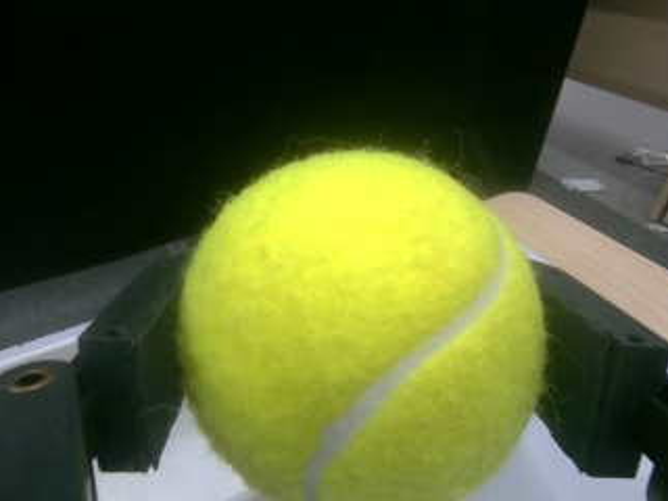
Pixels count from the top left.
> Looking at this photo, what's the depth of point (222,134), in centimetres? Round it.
110
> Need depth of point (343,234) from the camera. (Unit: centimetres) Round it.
7
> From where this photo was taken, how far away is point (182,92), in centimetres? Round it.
99
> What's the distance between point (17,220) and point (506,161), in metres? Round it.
1.36
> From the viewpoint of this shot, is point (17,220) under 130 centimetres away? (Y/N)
Y
